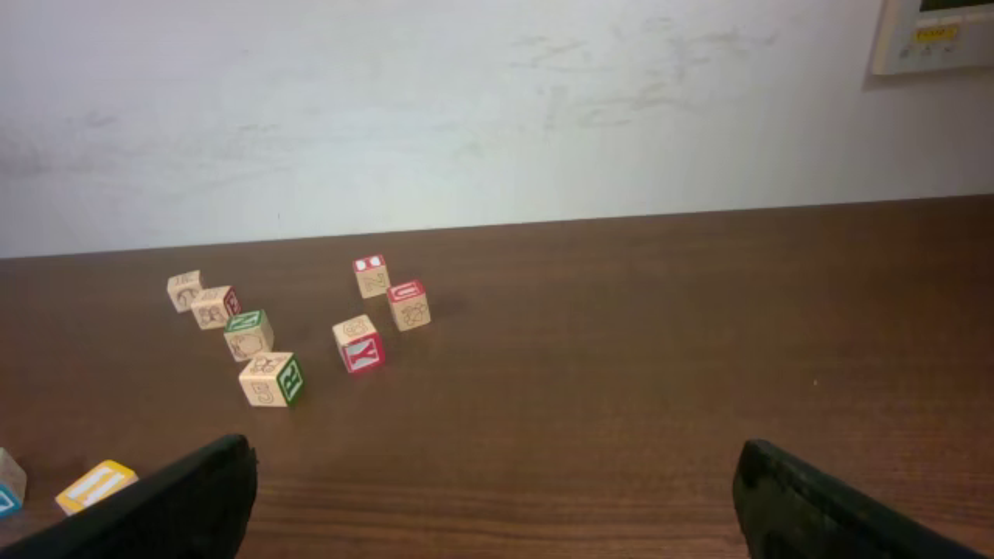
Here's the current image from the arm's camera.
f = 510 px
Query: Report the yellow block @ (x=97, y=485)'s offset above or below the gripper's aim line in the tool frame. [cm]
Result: down by 15.7
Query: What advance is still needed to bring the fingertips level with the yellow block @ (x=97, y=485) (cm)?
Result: 13.8
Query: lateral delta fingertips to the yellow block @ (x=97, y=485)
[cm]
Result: left by 22.8
